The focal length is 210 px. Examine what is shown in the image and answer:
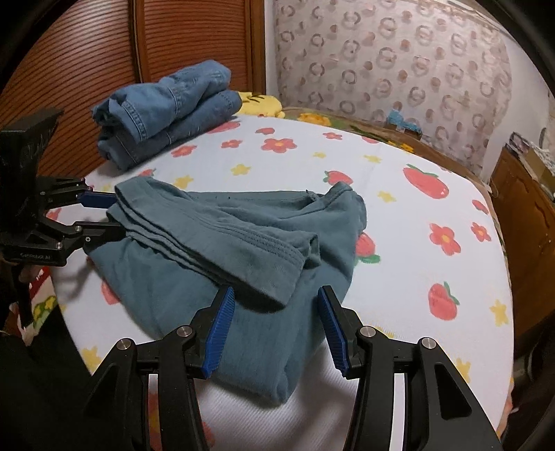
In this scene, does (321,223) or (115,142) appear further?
(115,142)

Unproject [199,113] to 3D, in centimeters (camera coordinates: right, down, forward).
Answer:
(-13.3, -23.2, 35.2)

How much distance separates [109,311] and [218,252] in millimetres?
108

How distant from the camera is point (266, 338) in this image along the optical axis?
112 mm

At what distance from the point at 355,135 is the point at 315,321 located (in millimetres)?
355

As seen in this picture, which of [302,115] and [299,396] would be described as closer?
[299,396]

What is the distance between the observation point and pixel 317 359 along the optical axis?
0.389ft

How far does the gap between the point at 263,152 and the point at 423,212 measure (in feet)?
0.744

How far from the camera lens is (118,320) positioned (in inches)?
5.25

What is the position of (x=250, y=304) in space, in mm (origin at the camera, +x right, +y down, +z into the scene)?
(-13, 37, 128)

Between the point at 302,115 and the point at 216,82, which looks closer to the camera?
the point at 216,82

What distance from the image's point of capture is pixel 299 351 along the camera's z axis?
0.358 feet

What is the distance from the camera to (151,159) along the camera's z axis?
325 mm

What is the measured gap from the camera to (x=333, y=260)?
0.152 metres

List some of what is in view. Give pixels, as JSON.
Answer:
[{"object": "wooden wardrobe doors", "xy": [87, 62]}]

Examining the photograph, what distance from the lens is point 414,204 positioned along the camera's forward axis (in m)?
0.221

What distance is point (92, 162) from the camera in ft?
2.043

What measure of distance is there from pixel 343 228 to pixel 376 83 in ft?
6.813
